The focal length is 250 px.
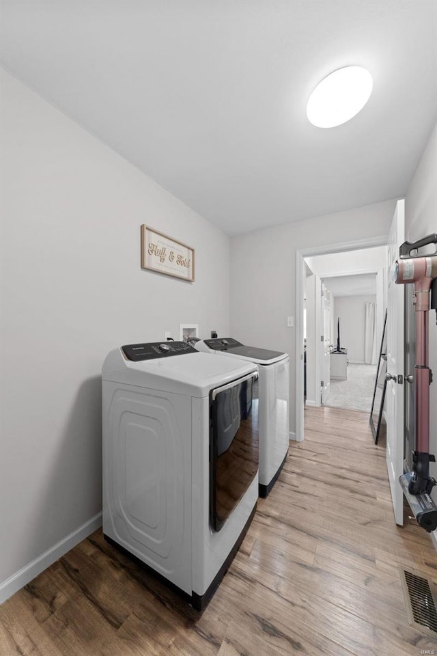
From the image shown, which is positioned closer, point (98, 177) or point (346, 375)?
point (98, 177)

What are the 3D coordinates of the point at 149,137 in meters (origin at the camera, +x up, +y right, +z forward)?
(1.18, -0.43, 1.54)

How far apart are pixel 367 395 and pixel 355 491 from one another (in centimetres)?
324

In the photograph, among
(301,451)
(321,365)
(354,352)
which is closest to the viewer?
(301,451)

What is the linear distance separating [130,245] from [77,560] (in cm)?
187

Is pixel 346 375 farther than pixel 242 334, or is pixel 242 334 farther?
pixel 346 375

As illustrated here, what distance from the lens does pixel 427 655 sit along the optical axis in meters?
0.90

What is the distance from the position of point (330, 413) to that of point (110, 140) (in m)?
3.92

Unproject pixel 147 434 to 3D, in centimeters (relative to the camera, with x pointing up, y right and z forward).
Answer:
(-50, -34, 116)

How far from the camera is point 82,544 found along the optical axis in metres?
1.41

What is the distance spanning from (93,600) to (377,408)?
3.51 metres

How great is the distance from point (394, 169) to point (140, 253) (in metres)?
1.99

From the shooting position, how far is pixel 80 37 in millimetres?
1003

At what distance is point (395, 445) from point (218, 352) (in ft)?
4.40

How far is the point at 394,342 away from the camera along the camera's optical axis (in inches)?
67.1

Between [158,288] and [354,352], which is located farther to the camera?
[354,352]

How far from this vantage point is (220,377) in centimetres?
111

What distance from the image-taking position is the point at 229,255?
10.4 ft

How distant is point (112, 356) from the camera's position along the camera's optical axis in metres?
1.32

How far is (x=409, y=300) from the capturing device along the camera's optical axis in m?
1.95

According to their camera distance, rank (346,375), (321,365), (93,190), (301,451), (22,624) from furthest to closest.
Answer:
(346,375)
(321,365)
(301,451)
(93,190)
(22,624)

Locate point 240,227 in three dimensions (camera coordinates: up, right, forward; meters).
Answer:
(1.18, 0.26, 2.91)

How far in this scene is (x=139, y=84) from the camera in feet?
3.94
